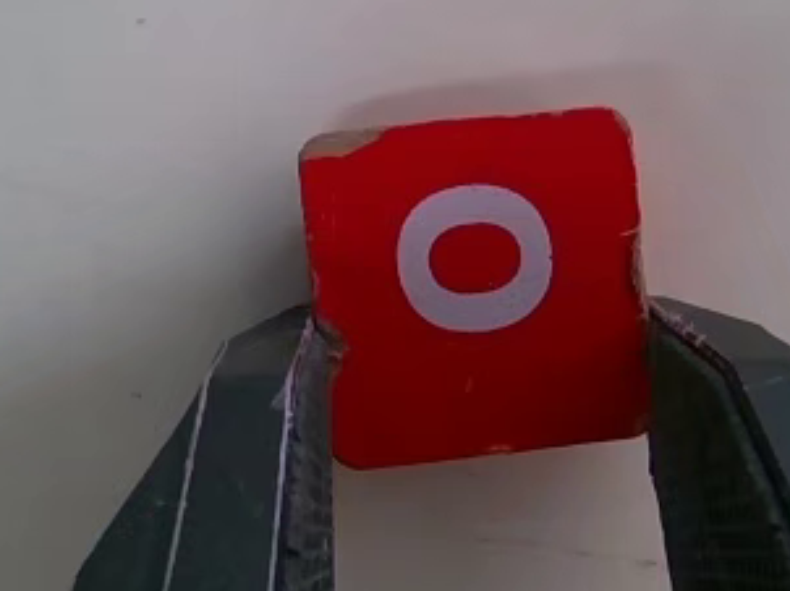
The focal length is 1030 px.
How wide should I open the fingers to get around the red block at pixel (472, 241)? Roughly 3.0cm.
